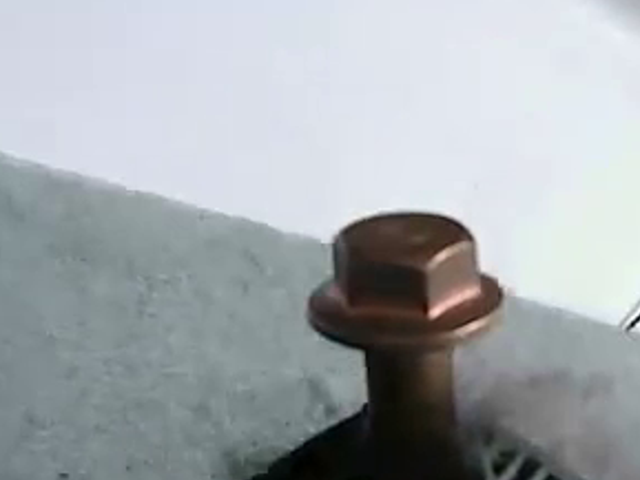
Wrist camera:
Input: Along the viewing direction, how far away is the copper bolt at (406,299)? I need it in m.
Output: 0.115m.
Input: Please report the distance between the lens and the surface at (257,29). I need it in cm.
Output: 47.5cm.
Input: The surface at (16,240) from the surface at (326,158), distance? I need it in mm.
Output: 172mm.
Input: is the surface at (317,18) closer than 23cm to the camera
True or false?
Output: False.
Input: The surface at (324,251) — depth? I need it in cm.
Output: 56.6cm.
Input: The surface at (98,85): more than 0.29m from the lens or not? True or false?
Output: True.
